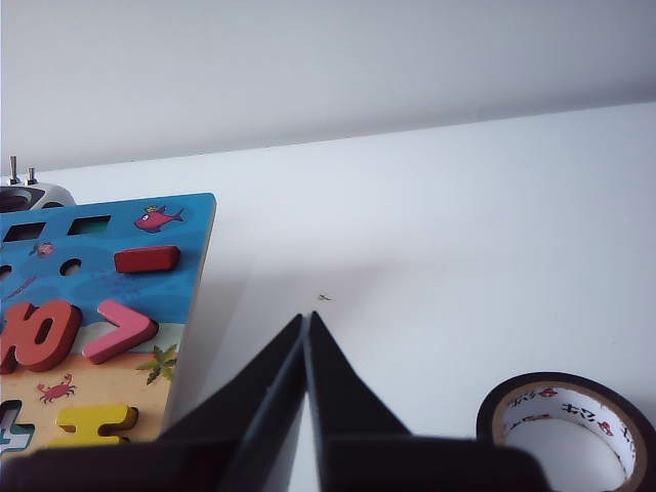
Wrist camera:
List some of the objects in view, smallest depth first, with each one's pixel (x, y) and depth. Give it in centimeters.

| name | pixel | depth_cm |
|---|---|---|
| black tape roll | [520, 400] | 19.7 |
| yellow puzzle letter | [89, 425] | 20.6 |
| red puzzle letter | [134, 328] | 23.4 |
| red puzzle letter | [37, 339] | 23.7 |
| red wooden block | [152, 258] | 25.9 |
| blue wooden puzzle board | [66, 253] | 28.0 |

